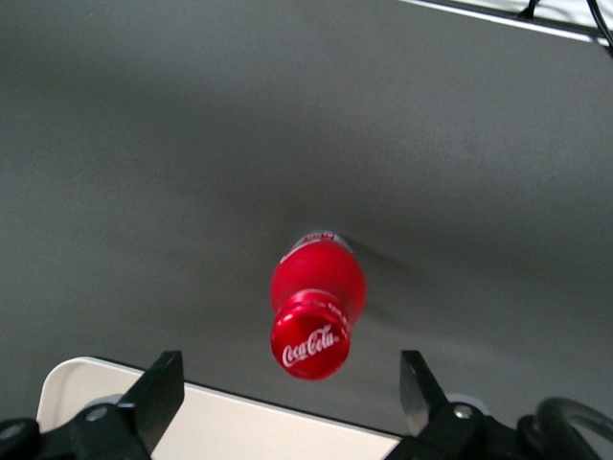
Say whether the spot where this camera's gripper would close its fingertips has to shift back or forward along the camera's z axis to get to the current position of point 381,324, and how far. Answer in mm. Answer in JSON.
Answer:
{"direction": "forward", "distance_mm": 154}

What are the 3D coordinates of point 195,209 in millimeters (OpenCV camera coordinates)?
(-97, -18, 310)

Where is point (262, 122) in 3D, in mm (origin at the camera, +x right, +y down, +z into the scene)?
(-40, -89, 304)

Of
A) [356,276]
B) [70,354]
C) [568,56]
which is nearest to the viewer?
[356,276]

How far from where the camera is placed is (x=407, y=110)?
0.299 metres

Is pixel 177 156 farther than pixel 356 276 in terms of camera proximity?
Yes

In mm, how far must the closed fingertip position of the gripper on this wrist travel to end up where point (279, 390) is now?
182

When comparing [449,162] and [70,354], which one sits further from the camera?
[70,354]

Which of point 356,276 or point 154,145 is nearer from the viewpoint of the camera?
point 356,276

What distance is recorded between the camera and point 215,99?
30.5 centimetres

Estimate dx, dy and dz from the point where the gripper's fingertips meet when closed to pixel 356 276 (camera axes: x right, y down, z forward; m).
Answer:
(0.034, -0.029, 0.040)

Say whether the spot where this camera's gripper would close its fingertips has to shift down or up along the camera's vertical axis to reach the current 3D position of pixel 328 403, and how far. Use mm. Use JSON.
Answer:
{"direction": "down", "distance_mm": 95}

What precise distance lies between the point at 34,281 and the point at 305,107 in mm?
278

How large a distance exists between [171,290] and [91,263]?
74 mm

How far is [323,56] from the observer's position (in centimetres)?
29.9

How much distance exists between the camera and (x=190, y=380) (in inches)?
12.58

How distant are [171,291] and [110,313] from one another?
58 mm

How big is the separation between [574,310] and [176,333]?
334 mm

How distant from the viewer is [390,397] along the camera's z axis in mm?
311

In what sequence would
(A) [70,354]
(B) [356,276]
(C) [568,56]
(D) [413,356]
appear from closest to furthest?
1. (D) [413,356]
2. (B) [356,276]
3. (C) [568,56]
4. (A) [70,354]

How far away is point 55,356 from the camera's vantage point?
0.321 meters

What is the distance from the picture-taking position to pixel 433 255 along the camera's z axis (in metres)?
0.304

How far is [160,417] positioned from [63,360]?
266 millimetres

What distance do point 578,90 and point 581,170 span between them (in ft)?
0.209

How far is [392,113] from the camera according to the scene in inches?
11.80

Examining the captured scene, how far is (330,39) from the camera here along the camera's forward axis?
0.299 meters

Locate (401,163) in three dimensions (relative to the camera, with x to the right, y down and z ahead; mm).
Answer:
(74, -55, 301)
